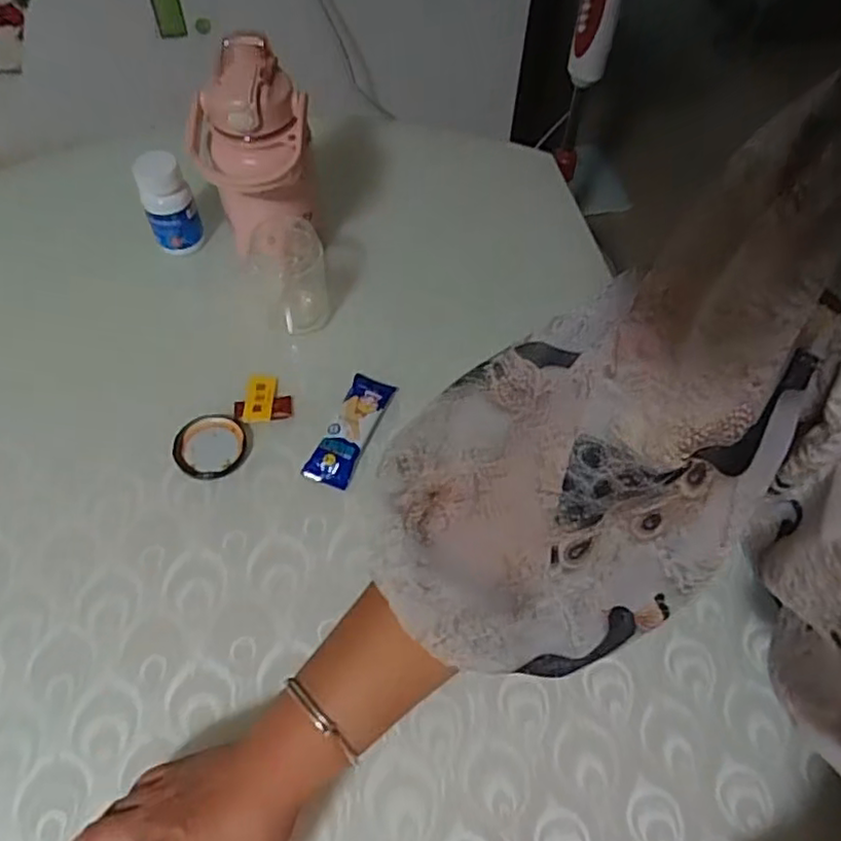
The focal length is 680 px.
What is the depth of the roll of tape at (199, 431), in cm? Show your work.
Endpoints: (172, 447), (251, 447)
Real span ≈ 7.3 cm
Span in the image = 251 − 172 = 79 px
Distance from the camera = focal length × real span ÷ span in the image = 680 × 7.3 ÷ 79 = 62.8 cm
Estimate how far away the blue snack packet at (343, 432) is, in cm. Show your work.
Endpoints: (374, 379), (320, 483)
Real span ≈ 11.1 cm
Span in the image = √((374 − 320)² + (483 − 379)²) = 117 px
Distance from the camera = focal length × real span ÷ span in the image = 680 × 11.1 ÷ 117 = 64.5 cm
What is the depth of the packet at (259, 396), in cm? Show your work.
Endpoints: (234, 402), (293, 402)
Real span ≈ 5.7 cm
Span in the image = 293 − 234 = 59 px
Distance from the camera = focal length × real span ÷ span in the image = 680 × 5.7 ÷ 59 = 65.7 cm
